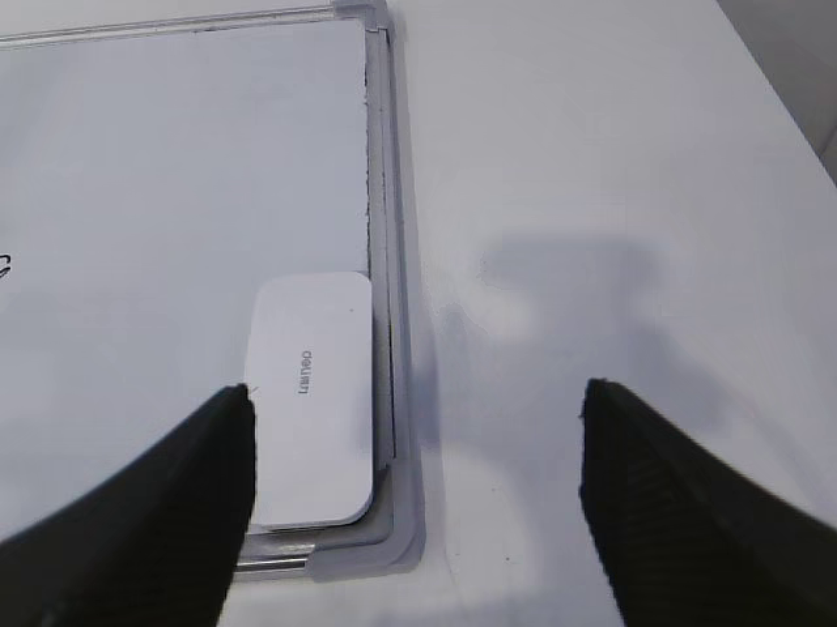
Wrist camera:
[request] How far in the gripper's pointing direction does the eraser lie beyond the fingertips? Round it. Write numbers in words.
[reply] fifteen centimetres
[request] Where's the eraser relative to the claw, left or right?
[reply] left
